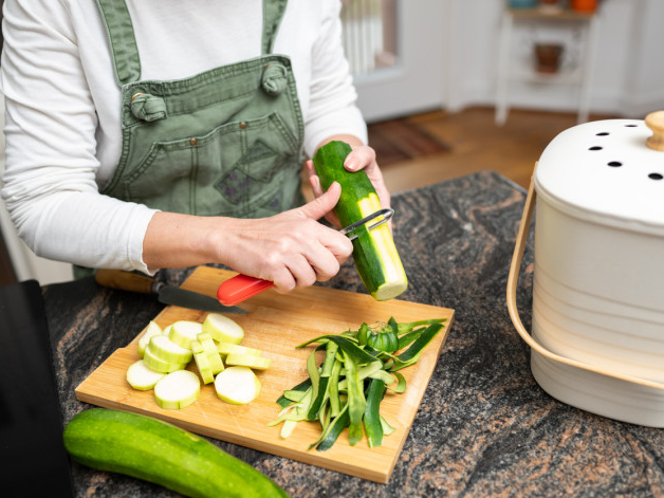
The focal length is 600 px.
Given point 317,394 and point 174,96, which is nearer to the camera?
point 317,394

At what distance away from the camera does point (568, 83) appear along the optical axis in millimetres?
4033

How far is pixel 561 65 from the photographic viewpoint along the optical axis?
4007 millimetres

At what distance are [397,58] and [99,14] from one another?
10.8ft

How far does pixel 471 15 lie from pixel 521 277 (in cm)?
343

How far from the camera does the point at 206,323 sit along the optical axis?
3.01ft

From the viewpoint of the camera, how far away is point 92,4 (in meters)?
1.00

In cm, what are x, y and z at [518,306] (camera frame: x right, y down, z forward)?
(33, 10, 104)

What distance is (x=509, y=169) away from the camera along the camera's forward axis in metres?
3.44

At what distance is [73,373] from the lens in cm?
96

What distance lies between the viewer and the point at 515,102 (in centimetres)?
428

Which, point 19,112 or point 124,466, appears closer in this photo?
point 124,466

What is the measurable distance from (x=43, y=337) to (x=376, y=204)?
0.60 metres

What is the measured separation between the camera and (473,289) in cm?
109

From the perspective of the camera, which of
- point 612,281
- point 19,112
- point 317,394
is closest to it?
point 612,281

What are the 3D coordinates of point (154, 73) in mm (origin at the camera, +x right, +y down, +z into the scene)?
(-326, -323, 1108)

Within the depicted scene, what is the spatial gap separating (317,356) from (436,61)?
11.9ft

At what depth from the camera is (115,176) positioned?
3.86 feet

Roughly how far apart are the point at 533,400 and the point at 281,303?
17.6 inches

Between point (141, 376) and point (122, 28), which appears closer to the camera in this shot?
point (141, 376)

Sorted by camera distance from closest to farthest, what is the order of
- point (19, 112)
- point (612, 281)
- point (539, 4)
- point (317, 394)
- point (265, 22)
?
point (612, 281)
point (317, 394)
point (19, 112)
point (265, 22)
point (539, 4)

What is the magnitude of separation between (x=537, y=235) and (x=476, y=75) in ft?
12.5

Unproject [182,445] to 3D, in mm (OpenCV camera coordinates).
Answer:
(-183, 241, 735)
